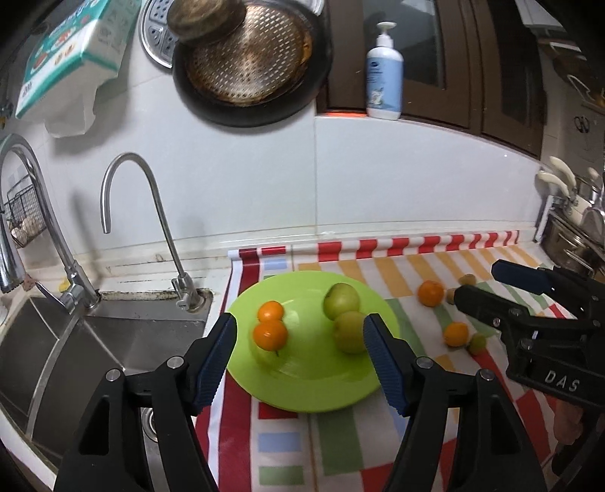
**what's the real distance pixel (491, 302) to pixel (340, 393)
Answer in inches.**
6.5 inches

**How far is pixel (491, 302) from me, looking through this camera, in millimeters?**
96 millimeters

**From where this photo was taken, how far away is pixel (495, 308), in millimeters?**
93 millimeters

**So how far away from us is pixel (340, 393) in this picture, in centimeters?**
20.1 centimeters

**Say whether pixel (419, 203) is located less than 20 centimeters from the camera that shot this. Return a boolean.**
False

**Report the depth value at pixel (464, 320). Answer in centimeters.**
27.6 centimeters

